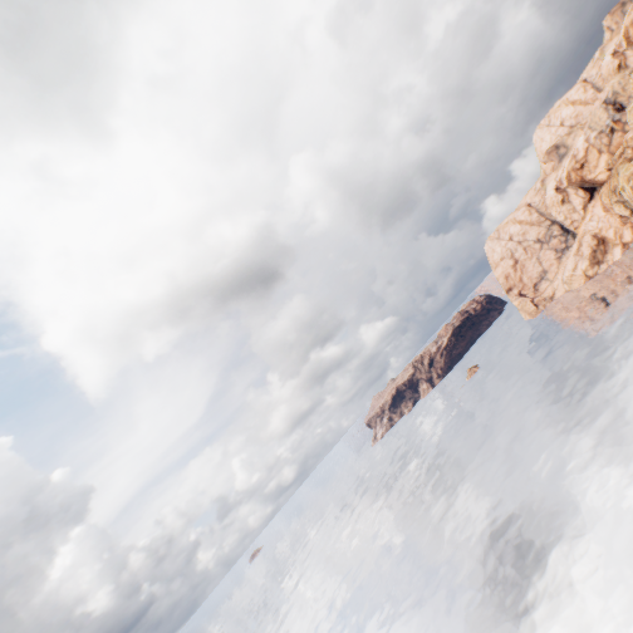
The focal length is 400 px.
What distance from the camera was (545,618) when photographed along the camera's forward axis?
38396 millimetres

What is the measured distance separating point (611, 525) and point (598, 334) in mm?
46719

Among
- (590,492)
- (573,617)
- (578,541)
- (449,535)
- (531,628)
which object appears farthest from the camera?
(449,535)

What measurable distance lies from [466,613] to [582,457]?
80.5ft

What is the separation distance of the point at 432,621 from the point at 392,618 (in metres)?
12.3

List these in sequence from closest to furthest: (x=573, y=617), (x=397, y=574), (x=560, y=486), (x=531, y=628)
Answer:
1. (x=573, y=617)
2. (x=531, y=628)
3. (x=560, y=486)
4. (x=397, y=574)

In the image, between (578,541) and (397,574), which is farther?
(397,574)

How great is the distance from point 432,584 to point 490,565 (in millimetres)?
13087

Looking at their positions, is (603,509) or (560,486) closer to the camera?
(603,509)

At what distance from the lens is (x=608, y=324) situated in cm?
7465

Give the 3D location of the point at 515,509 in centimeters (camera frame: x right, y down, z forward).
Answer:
(2865, 2739, 5642)

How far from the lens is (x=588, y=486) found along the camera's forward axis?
153 ft

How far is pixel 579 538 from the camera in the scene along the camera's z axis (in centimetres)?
4202

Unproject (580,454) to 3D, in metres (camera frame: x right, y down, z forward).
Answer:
(35.73, 18.38, 52.62)

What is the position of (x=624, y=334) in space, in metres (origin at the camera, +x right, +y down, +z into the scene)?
(52.90, 3.02, 66.26)

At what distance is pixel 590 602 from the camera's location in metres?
35.4

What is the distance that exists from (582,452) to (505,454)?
20.7 m

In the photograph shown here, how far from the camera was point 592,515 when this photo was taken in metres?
42.8

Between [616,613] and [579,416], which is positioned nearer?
[616,613]

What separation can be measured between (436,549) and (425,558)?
3.01 metres

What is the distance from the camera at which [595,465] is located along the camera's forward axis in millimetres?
48285

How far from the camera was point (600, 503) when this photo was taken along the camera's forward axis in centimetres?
4302

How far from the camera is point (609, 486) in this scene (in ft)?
143
